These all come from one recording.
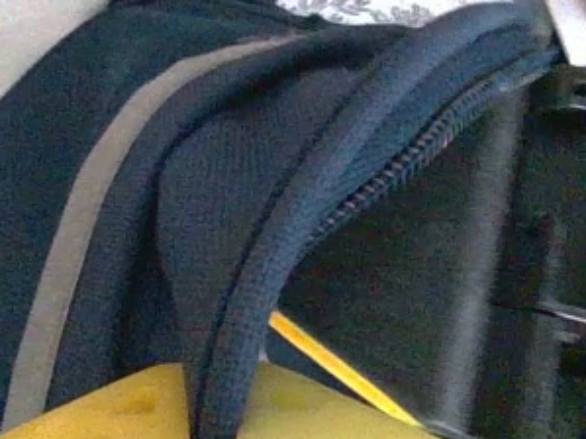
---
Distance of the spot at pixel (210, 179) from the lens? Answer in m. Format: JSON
{"result_m": 0.103}
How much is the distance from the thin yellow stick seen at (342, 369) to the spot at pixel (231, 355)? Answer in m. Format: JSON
{"result_m": 0.052}
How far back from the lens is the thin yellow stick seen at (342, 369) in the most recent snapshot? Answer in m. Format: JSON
{"result_m": 0.124}
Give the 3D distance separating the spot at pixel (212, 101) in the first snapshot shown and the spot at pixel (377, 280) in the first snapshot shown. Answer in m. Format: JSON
{"result_m": 0.038}
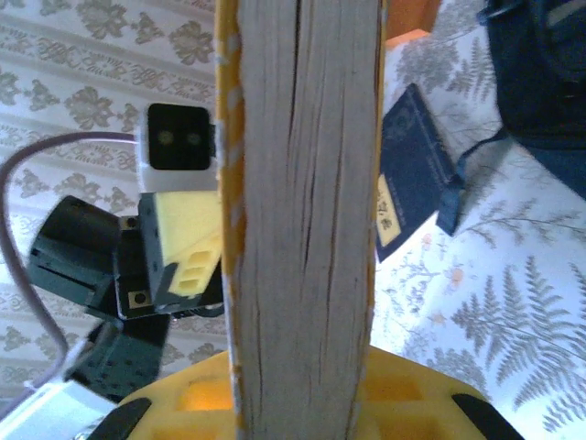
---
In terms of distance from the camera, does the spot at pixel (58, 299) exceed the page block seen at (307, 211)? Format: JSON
{"result": true}
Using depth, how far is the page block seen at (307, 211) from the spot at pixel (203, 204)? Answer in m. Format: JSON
{"result_m": 0.114}
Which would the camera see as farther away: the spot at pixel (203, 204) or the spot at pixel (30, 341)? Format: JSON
{"result": "spot at pixel (30, 341)"}
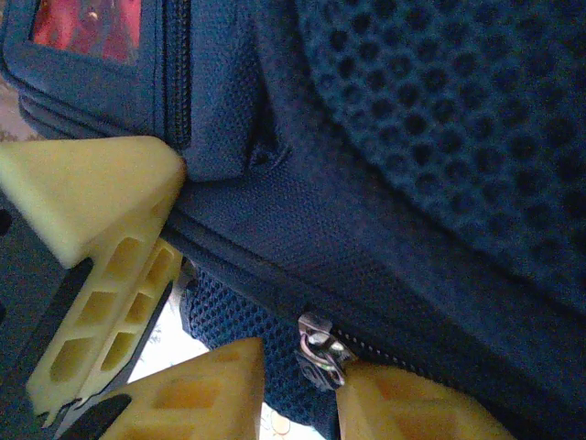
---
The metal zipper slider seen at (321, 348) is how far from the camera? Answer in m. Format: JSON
{"result_m": 0.076}
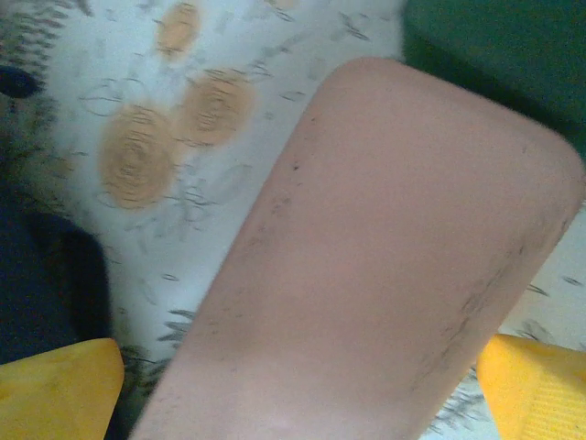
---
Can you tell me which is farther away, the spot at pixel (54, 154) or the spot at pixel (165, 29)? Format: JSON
{"result": "spot at pixel (54, 154)"}
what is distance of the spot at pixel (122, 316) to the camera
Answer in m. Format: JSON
{"result_m": 0.155}
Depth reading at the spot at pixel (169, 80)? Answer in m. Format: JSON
{"result_m": 0.148}
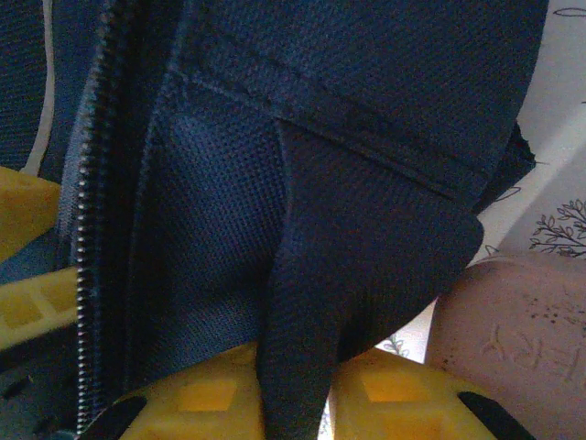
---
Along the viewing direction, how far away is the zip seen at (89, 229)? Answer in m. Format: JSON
{"result_m": 0.069}
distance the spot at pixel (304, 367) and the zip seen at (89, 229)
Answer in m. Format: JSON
{"result_m": 0.050}
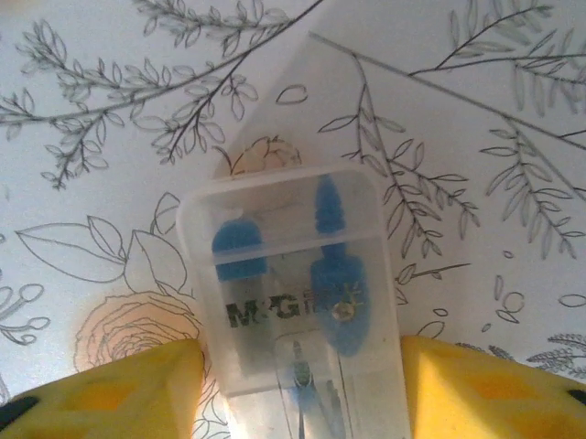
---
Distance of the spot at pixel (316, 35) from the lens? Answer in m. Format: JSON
{"result_m": 0.078}
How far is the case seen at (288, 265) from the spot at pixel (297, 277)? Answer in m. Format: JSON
{"result_m": 0.003}
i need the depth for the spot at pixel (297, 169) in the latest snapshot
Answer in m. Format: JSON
{"result_m": 0.084}
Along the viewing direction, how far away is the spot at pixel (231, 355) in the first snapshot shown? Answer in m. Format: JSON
{"result_m": 0.075}
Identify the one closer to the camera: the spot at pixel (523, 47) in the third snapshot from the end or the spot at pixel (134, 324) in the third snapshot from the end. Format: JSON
{"result": "spot at pixel (523, 47) in the third snapshot from the end"}
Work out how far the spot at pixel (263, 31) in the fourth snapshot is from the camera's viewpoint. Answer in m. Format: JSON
{"result_m": 0.133}
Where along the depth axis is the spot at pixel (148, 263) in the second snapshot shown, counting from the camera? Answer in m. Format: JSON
{"result_m": 0.180}
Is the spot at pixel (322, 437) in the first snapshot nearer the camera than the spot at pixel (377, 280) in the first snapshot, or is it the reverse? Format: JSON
{"result": "spot at pixel (322, 437) in the first snapshot"}
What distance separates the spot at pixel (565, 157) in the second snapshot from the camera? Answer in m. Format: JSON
{"result_m": 0.184}
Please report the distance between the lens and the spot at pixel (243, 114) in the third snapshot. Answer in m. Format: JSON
{"result_m": 0.073}
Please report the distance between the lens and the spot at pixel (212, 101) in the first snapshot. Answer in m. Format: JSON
{"result_m": 0.114}
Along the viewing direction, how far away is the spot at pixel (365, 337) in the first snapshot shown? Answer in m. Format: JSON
{"result_m": 0.122}
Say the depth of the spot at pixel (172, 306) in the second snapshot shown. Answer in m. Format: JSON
{"result_m": 0.187}
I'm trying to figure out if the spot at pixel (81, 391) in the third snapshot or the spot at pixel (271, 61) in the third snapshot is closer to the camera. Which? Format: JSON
{"result": "spot at pixel (271, 61) in the third snapshot"}
